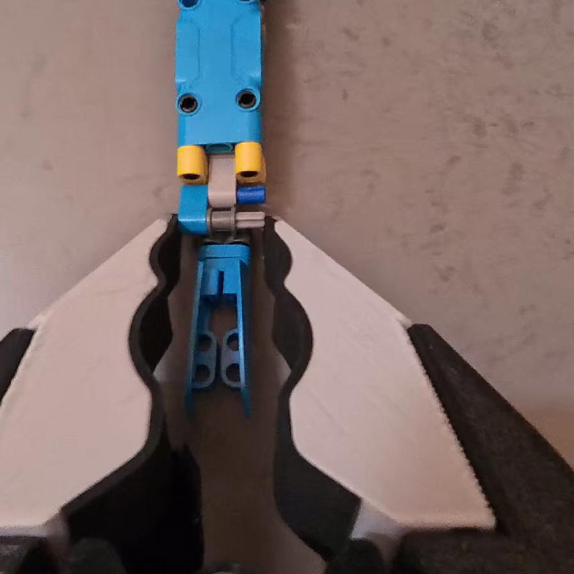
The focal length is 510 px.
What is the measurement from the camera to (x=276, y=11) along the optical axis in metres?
0.174

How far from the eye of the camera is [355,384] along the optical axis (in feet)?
0.278

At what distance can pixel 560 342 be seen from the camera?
164mm

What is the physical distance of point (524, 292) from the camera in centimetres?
16.6

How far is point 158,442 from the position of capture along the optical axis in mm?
72

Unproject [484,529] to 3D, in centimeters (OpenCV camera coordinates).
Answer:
(2.3, 2.9, 6.7)

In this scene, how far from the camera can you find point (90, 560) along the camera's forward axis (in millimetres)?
57

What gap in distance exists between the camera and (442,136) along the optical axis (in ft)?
0.568

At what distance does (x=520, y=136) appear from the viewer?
177 millimetres

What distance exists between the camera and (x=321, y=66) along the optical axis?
0.564 ft
